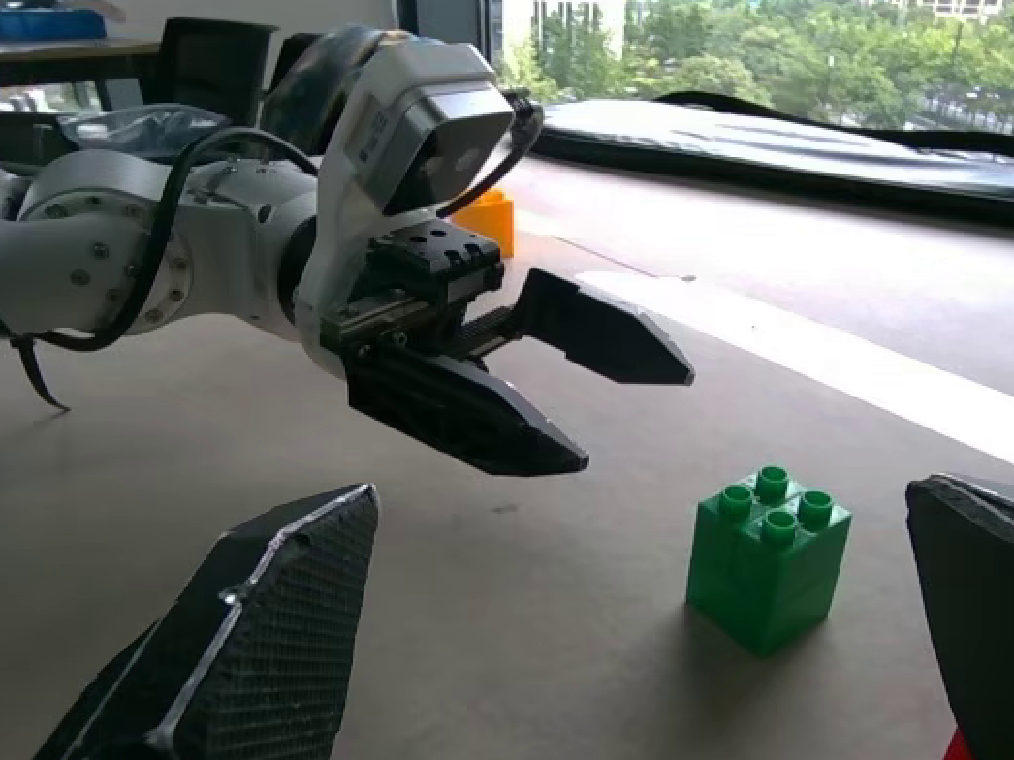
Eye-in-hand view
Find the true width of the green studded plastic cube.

4.2 cm.

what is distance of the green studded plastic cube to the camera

20.1 cm.

